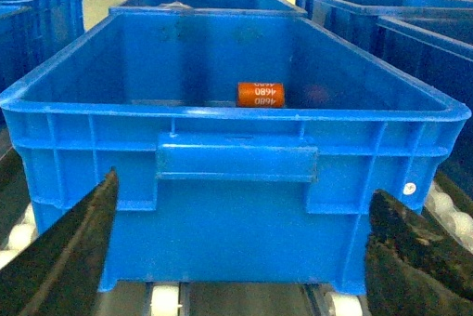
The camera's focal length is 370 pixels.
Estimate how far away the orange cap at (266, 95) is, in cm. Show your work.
Physical span ≈ 7.8 cm
Endpoints: (237, 95), (284, 95)
Span in pixels = 284 − 237 = 47 px
Distance = focal length × physical span / span in pixels = 370 × 7.8 / 47 = 61.4 cm
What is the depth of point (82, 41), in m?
0.416
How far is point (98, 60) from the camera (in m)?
0.474
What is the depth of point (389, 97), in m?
0.327
